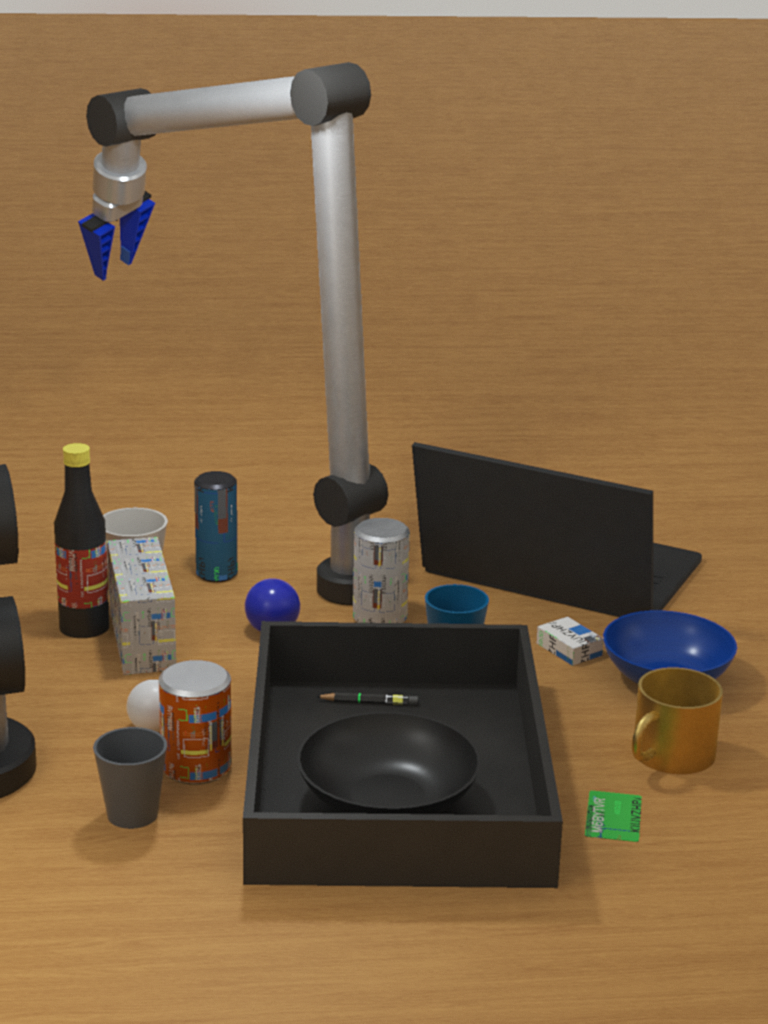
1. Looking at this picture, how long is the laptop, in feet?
1.2 ft
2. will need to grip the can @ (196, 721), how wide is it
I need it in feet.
0.2 ft
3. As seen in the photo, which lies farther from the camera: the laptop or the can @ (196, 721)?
the laptop
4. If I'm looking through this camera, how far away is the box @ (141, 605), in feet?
7.0 ft
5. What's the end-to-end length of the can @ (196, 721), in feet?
0.4 ft
